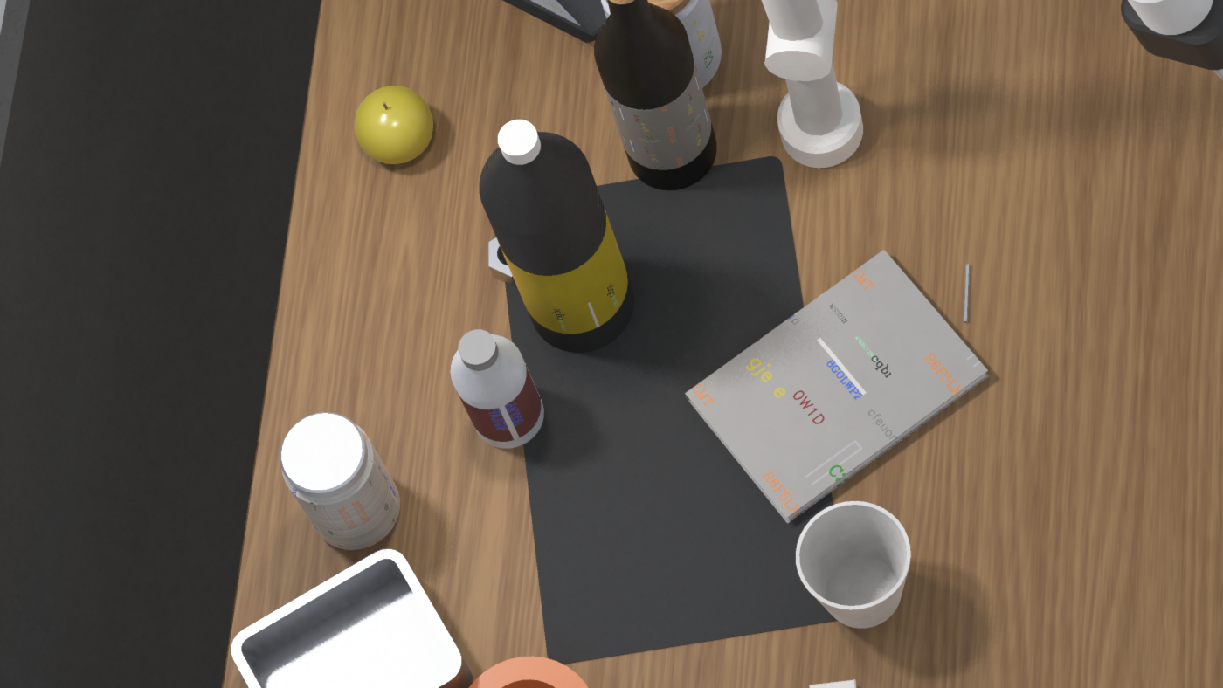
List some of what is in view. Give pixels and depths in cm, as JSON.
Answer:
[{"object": "jar", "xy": [339, 480], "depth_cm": 280.0}, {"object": "bottle", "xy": [496, 389], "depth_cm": 283.4}]

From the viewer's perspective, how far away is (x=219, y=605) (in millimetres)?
3487

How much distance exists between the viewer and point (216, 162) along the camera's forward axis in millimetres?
3428

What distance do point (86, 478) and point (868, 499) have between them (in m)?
0.688

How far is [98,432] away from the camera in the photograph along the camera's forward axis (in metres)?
3.101

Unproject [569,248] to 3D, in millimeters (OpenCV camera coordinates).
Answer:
(-33, -74, 2779)

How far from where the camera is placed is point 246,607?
2.911 m

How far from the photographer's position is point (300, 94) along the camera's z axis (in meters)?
3.722

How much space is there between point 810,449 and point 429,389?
325 mm

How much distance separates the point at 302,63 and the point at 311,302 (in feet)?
2.509

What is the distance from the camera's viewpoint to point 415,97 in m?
3.016

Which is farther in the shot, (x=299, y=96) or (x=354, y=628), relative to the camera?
(x=299, y=96)

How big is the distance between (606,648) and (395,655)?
0.171 metres

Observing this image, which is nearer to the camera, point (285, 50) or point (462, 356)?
point (462, 356)

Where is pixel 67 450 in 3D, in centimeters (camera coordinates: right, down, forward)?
(-45.9, 9.0, 302.2)

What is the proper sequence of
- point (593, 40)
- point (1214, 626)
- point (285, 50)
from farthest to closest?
1. point (285, 50)
2. point (593, 40)
3. point (1214, 626)

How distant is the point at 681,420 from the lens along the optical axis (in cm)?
291.7

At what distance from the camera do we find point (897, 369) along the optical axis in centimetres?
289.3
